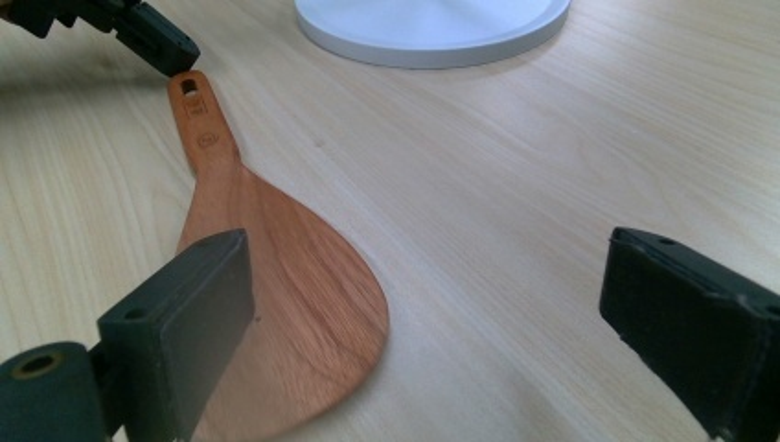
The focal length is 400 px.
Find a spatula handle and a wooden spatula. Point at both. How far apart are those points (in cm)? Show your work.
Spatula handle: at (201, 124), depth: about 21.1 cm
Wooden spatula: at (309, 350), depth: about 13.5 cm
Difference across the image: about 11.9 cm
Depth difference = 21.1 - 13.5 = 7.6 cm
Straight-line distance = sqrt(difference across the image^2 + depth difference^2) = sqrt(11.9^2 + 7.6^2) = 14.1 cm
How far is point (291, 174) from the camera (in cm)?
19.7
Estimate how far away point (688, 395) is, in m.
0.072
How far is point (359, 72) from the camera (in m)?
0.252
